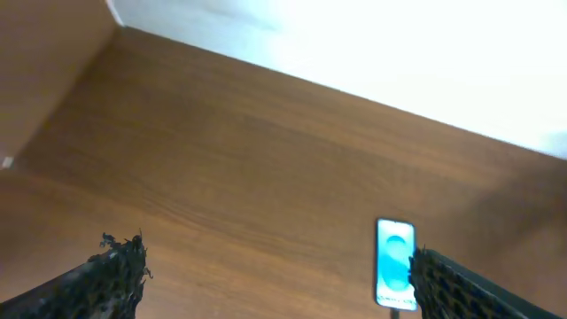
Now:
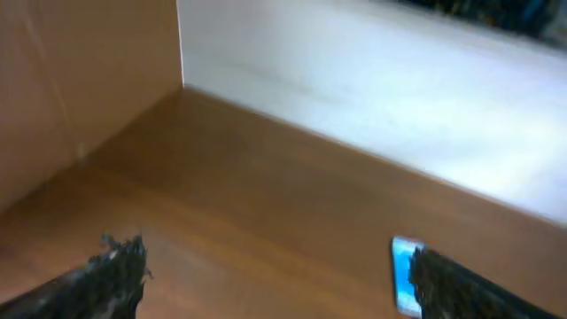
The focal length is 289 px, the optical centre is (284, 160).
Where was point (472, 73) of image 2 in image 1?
out of view
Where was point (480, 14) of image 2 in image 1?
out of view
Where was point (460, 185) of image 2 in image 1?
[469, 131]
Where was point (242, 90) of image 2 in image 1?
[193, 30]
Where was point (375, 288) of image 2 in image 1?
[353, 282]
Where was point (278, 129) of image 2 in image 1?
[245, 81]
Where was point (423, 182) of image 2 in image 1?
[424, 134]
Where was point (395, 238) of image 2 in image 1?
[380, 220]
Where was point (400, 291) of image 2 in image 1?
[380, 281]
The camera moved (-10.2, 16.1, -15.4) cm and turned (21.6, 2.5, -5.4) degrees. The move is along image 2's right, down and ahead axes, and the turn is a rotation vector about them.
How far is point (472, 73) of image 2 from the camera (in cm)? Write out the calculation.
Same point in image 1: out of view, so can't triangulate
Depth by eye ≈ 66.4 cm
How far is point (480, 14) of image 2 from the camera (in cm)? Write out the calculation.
Same point in image 1: out of view, so can't triangulate
Depth by eye ≈ 62.0 cm
